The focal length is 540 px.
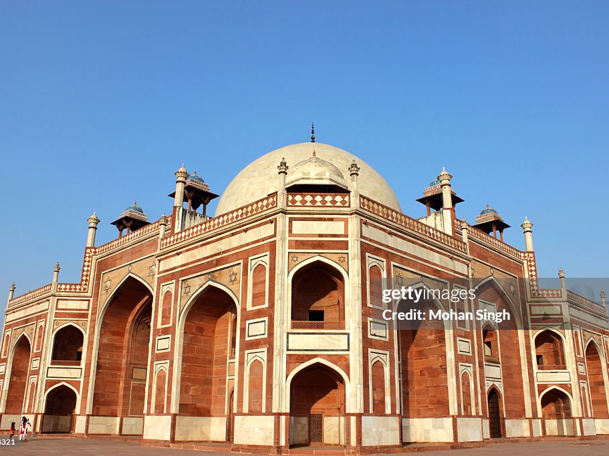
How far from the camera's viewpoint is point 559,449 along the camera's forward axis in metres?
16.9

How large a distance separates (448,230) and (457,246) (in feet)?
3.47

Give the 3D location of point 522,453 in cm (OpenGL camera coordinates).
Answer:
(616, -639, -1532)

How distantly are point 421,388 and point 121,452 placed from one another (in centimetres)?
1041

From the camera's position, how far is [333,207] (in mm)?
17123

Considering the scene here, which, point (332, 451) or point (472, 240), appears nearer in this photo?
point (332, 451)

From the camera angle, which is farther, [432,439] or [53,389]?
[53,389]

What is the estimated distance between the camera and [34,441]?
20957 millimetres

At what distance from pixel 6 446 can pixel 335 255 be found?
40.7 feet

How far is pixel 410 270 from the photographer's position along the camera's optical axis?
1887 cm

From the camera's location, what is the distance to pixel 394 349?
667 inches

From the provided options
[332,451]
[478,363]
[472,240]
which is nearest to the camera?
[332,451]

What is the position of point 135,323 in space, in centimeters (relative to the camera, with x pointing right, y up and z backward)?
(-822, -465, -2639)

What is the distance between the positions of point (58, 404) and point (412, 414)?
18123mm

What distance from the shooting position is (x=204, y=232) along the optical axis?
19.7m

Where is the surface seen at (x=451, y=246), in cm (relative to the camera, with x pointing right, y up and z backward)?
(582, -71, -2146)

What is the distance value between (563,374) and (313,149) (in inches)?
623

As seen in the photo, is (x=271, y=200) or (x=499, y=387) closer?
(x=271, y=200)

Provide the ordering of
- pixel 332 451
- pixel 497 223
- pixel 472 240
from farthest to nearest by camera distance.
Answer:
pixel 497 223, pixel 472 240, pixel 332 451

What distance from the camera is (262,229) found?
57.5 feet

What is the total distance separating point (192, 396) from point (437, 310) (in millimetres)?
9348

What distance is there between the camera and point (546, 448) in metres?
17.8

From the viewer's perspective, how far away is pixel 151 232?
2409 cm
